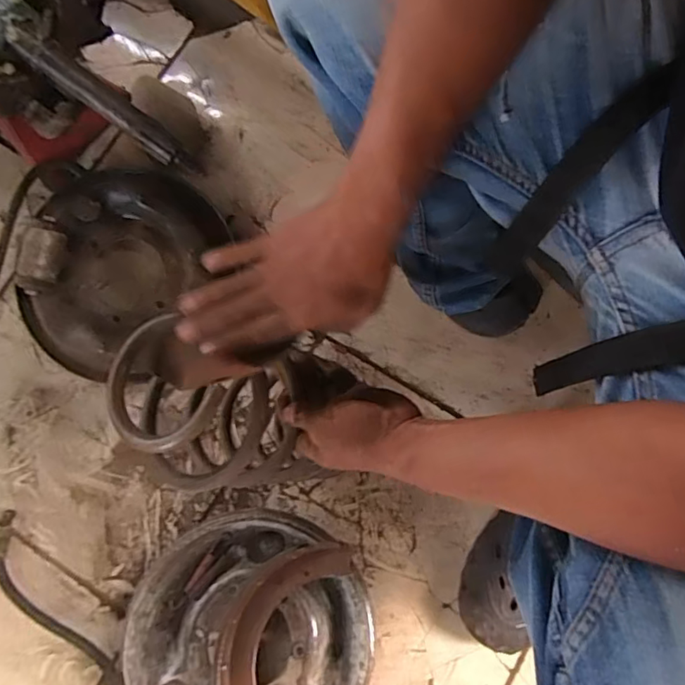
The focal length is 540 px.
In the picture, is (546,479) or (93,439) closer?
(546,479)

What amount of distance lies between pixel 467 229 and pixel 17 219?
24.42 inches

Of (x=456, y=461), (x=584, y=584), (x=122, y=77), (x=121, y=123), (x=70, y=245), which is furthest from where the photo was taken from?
(x=122, y=77)

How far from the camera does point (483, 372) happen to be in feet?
2.21

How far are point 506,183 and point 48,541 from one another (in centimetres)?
68.1

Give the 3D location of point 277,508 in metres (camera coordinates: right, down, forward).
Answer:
(-0.074, 0.201, 0.681)

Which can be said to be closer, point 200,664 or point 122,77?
point 200,664

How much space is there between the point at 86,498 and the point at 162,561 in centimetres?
14.1

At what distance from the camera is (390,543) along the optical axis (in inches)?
25.94

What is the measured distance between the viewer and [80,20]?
0.54 m

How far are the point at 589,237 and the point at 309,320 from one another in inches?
7.93

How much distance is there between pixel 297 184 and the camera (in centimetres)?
74.2

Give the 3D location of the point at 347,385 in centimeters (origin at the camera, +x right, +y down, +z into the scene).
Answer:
(0.7, 3.7, 47.5)

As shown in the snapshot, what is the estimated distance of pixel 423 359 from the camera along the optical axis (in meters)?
0.69

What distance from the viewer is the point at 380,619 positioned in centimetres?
64.7

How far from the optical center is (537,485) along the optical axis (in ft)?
1.00

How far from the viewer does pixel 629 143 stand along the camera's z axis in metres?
0.32

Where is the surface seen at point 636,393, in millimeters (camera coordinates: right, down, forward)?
(193, 33, 333)

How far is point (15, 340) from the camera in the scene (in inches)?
30.05

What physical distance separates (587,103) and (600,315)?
0.14m

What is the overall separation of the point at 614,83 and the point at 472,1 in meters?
0.12

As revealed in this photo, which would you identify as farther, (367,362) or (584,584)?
(367,362)

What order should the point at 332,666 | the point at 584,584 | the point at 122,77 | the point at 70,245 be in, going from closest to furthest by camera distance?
the point at 584,584 → the point at 332,666 → the point at 70,245 → the point at 122,77
